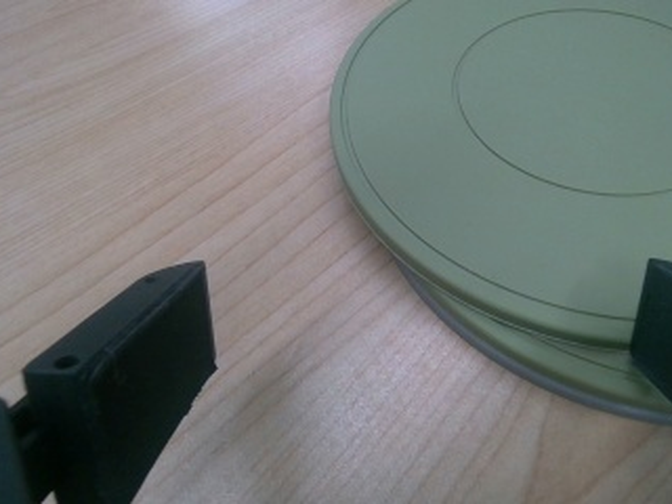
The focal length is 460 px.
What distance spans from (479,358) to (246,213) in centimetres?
8.1

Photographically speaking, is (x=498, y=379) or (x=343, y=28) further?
(x=343, y=28)

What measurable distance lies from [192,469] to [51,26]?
0.213 meters

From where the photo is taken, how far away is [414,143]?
0.396 feet

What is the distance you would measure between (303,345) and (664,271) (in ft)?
0.267

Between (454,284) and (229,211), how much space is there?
0.244 feet

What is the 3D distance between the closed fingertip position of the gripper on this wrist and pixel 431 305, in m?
0.010

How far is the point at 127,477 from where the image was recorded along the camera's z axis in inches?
2.60

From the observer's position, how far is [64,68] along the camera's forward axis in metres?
0.200

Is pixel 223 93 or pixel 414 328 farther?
pixel 223 93

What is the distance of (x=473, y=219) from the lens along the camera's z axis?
0.102 metres

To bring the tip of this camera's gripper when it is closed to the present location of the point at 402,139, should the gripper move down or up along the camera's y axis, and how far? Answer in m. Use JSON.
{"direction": "up", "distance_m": 0.038}

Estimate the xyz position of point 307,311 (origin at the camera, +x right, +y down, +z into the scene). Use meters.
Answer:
(-0.007, 0.016, 0.123)

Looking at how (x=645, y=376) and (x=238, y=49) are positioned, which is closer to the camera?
(x=645, y=376)

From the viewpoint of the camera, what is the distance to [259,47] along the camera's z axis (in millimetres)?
189

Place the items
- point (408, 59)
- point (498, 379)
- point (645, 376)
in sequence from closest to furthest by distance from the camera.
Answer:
point (645, 376) < point (498, 379) < point (408, 59)

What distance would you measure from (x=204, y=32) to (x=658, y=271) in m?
0.195

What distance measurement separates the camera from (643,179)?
102 mm

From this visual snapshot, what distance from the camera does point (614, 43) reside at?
0.462 feet

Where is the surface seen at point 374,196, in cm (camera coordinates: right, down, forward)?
(1.0, -1.4, 11.2)

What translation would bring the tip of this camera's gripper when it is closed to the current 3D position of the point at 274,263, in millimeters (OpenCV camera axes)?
(-36, -4, 21)

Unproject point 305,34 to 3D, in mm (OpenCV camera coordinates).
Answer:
(-12, -90, 190)

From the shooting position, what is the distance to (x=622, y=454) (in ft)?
0.310

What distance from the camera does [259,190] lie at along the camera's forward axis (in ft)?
0.488

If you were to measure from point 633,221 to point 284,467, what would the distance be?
96mm

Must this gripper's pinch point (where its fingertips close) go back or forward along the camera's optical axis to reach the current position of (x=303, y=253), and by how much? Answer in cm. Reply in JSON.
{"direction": "forward", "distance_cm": 2.1}

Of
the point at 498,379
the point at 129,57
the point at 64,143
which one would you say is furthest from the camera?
the point at 129,57
